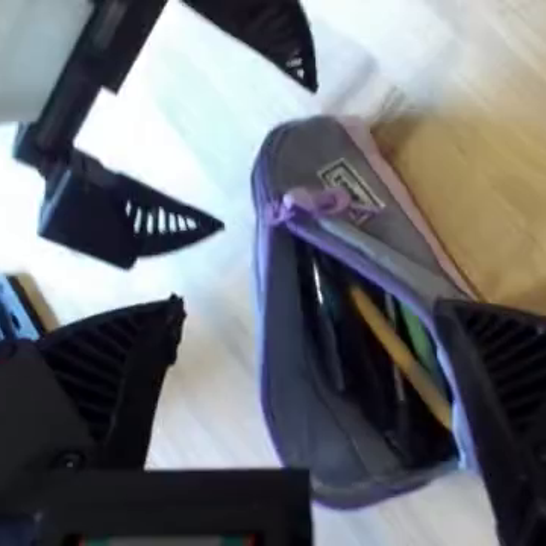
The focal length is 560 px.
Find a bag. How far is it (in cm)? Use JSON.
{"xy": [352, 260], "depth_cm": 27.1}
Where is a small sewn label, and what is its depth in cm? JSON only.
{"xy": [338, 175], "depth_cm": 30.7}
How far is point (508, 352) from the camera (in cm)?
14.4
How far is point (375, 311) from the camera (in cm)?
31.5
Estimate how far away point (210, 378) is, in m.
0.404
